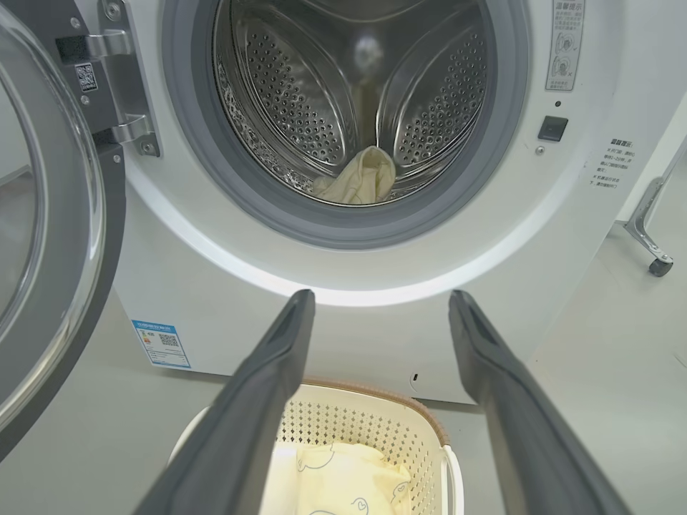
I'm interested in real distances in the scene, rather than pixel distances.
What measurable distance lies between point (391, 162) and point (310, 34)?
0.168 metres

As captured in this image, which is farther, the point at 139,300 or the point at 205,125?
the point at 139,300

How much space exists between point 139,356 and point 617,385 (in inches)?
34.35

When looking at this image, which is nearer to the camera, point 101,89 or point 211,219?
point 101,89

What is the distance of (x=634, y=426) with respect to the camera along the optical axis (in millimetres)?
540

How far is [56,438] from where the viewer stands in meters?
0.521

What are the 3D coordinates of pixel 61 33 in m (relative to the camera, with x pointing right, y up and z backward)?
(-0.201, 0.160, -0.252)

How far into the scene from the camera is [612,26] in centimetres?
23.7

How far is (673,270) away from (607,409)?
637 mm

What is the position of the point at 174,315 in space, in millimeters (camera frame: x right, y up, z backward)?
(-226, -78, -498)

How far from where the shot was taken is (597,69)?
259 millimetres

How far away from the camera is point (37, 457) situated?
0.501 meters

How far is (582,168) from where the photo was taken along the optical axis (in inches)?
11.80

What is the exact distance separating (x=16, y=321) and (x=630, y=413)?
2.732 feet

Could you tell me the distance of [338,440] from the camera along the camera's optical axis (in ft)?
1.622

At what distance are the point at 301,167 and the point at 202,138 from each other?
0.131m

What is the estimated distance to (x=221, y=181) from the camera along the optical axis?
37.9cm

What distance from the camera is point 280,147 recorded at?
1.492 ft

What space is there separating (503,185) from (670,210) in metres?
1.382

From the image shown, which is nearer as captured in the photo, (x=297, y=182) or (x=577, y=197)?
(x=577, y=197)

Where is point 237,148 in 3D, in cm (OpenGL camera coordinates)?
(-12.4, 13.0, -42.4)
